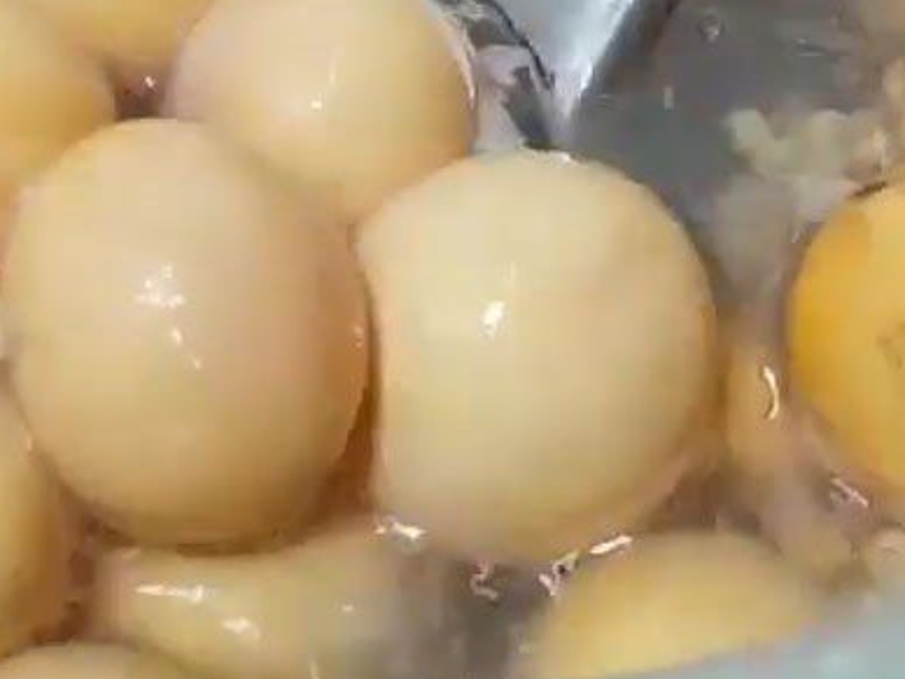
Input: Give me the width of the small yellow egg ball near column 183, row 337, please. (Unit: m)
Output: 0.030m.
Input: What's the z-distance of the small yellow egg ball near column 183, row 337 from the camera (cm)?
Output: 32.6cm.
